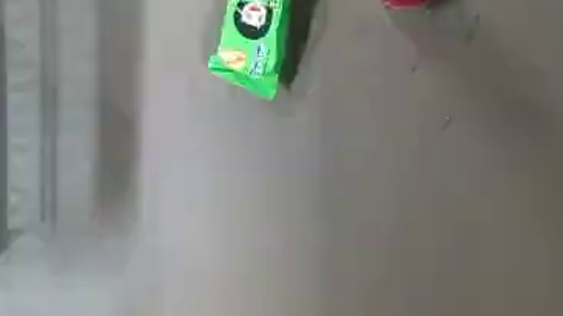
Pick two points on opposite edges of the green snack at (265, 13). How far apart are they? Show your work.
Actual size: about 5.0 cm
Edges: (228, 3), (287, 19)
Size in pixels = sqrt((287 - 228)^2 + (19 - 3)^2) = 61 px
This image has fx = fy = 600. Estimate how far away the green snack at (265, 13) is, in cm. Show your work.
Distance from the camera = focal length * actual size / size in pixels = 600 * 5.0 / 61 = 49.2 cm
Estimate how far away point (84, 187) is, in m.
0.545
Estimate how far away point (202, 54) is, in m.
0.519
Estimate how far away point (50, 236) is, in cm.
55.6
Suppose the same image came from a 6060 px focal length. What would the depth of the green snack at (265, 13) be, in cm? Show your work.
Distance from the camera = focal length * actual size / size in pixels = 6060 * 5.0 / 61 = 496.7 cm
